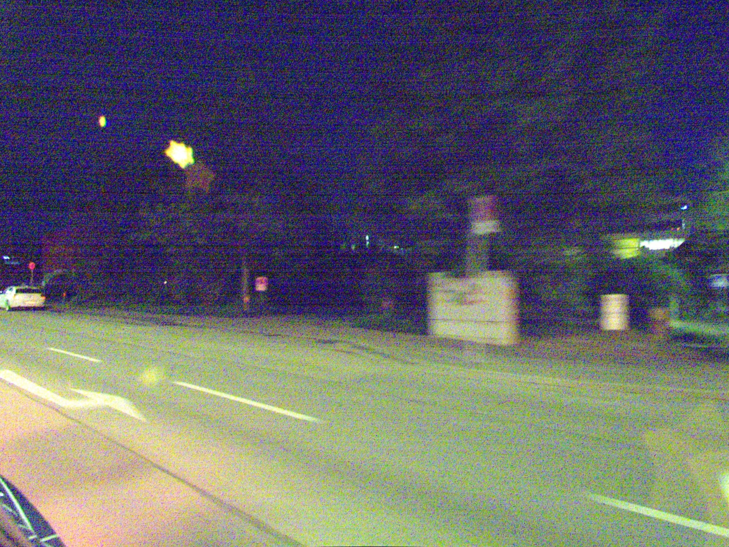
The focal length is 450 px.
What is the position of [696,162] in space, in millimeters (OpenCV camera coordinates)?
(11290, -3668, 15244)

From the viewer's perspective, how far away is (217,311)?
63.7ft

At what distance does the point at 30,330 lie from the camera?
15423 mm

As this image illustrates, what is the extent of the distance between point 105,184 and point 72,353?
20.1 m

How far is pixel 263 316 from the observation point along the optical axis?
776 inches

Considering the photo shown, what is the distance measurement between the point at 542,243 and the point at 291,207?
12823 millimetres

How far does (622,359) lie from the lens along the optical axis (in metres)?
9.13

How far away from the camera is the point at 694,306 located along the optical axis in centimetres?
4561

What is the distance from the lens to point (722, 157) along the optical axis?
1496cm

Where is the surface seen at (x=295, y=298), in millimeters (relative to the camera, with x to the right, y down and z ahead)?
(-4211, 1511, 27999)

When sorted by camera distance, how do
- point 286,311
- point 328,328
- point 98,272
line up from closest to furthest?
point 328,328 < point 286,311 < point 98,272

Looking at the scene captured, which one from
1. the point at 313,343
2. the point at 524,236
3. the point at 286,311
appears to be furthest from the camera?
the point at 286,311

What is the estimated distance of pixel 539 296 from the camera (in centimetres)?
1123

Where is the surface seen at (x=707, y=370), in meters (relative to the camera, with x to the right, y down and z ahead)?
(6.06, 1.66, 7.93)

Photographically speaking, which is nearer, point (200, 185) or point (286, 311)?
point (200, 185)

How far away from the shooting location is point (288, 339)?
41.7ft

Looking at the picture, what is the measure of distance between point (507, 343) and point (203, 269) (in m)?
16.9

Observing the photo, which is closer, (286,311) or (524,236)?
(524,236)

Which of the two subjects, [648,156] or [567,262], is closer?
[567,262]

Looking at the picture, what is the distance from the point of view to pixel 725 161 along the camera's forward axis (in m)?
15.5

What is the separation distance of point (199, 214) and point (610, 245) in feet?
50.6

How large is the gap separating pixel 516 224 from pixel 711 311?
4367 cm

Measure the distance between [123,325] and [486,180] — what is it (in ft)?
49.2
